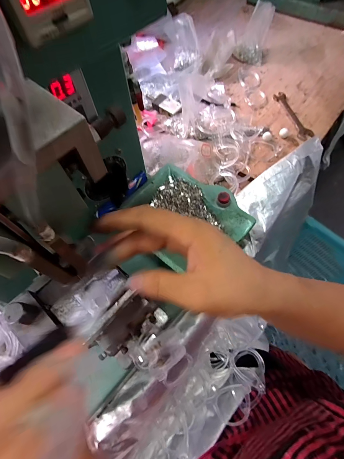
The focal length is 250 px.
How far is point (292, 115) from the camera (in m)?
0.68
